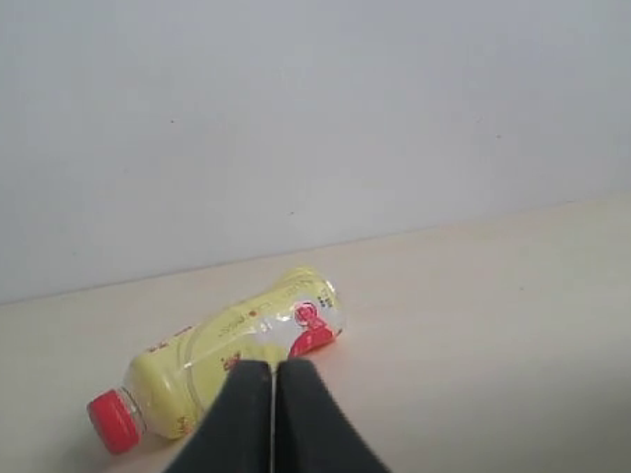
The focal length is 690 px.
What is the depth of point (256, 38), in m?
0.613
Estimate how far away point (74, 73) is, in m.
0.642
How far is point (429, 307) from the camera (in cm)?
54.3
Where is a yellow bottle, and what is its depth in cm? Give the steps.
Location: (175, 381)
Endpoints: (97, 432), (335, 294)
Span in pixels = √((335 - 97)² + (432 - 294)²) = 275 px
True span ≈ 18.9 cm
Distance from the camera = focal length × true span / span in pixels = 690 × 18.9 / 275 = 47.4 cm
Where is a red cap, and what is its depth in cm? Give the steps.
Location: (115, 426)
Endpoints: (99, 397), (129, 449)
Span in pixels = √((129 - 99)² + (449 - 397)²) = 60 px
True span ≈ 3.8 cm
Distance from the camera = focal length × true span / span in pixels = 690 × 3.8 / 60 = 43.7 cm
